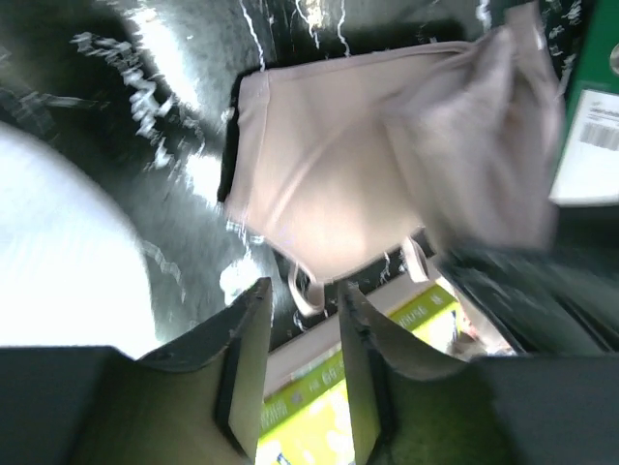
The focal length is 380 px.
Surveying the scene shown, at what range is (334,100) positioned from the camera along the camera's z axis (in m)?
0.197

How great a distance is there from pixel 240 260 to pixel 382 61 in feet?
0.445

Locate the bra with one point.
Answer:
(338, 184)

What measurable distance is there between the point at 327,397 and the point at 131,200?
18.6 centimetres

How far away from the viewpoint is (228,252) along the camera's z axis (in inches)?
8.50

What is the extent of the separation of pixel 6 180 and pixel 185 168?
0.074 metres

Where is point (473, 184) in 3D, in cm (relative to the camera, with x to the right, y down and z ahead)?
(6.5, -2.1, 15.0)

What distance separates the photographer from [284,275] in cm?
24.9

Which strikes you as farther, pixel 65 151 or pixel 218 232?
pixel 218 232

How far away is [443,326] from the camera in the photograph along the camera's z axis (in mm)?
298

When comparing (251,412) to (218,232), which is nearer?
(251,412)

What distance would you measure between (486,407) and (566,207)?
126mm

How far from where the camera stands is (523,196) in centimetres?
14.5

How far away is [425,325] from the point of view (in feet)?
0.930

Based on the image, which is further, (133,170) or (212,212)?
(212,212)

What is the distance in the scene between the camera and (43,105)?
0.138 meters

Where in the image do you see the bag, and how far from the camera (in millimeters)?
[338, 165], 215 millimeters

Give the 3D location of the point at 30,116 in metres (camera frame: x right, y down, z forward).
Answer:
(-0.104, -0.044, 0.138)

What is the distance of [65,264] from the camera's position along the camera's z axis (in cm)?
12.6
